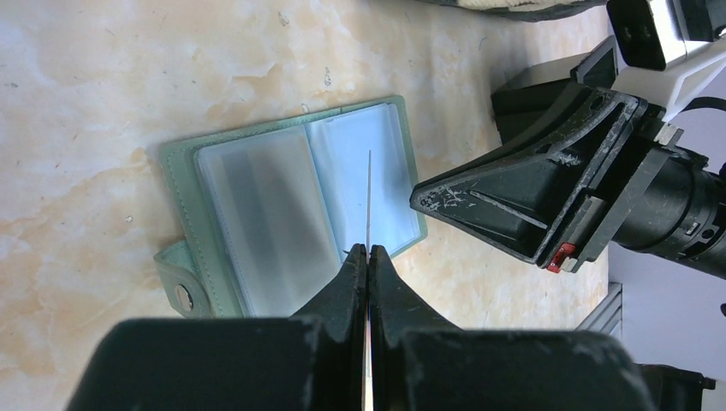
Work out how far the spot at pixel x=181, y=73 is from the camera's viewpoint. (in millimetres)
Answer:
Looking through the camera, the spot at pixel x=181, y=73 is about 161 millimetres away.
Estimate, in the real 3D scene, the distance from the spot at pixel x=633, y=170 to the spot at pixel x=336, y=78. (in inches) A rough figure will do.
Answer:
The spot at pixel x=336, y=78 lies at a distance from the spot at pixel x=633, y=170 of about 7 inches.
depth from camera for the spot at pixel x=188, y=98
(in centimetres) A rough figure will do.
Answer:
From the viewpoint of this photo, the spot at pixel x=188, y=98 is 16 centimetres away.
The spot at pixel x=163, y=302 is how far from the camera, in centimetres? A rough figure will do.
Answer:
The camera sees the spot at pixel x=163, y=302 at a depth of 16 centimetres.
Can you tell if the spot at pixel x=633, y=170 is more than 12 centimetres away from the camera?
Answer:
yes
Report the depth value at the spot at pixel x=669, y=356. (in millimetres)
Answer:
The camera is separated from the spot at pixel x=669, y=356 by 687 millimetres.
